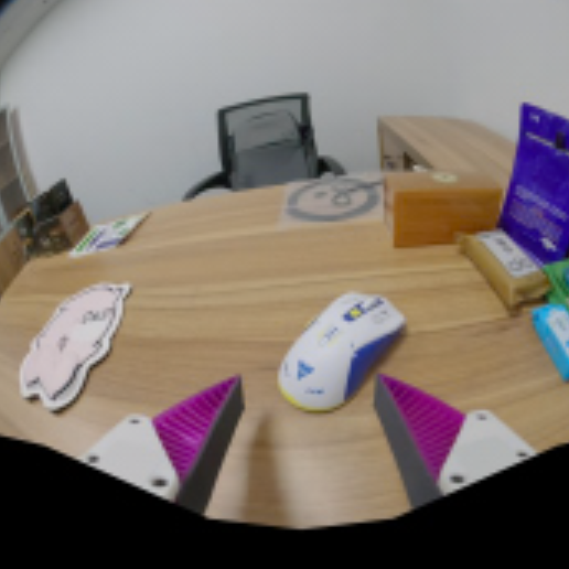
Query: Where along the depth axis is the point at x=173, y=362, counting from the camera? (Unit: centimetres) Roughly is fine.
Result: around 27 cm
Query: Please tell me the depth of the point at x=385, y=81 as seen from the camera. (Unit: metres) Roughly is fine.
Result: around 1.17 m
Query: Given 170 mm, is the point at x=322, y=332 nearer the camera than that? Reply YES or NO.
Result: NO
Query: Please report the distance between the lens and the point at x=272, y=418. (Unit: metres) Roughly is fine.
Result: around 0.21 m
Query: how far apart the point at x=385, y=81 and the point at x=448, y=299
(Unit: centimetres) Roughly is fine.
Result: around 146 cm
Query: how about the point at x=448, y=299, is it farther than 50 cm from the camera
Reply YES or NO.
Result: NO
